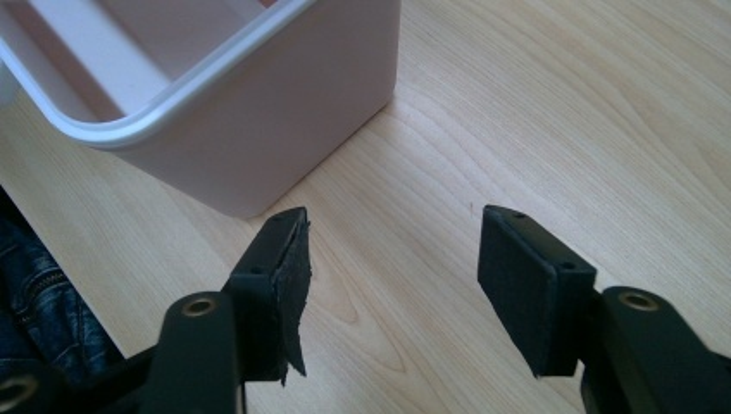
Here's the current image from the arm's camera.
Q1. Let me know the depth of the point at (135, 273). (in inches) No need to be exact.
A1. 9 inches

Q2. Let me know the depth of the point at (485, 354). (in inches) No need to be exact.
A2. 8 inches

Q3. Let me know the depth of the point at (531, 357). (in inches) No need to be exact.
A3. 3 inches

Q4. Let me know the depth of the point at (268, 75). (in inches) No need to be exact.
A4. 6 inches

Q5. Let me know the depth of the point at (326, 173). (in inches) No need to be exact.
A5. 10 inches

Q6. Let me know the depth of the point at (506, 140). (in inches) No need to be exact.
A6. 10 inches

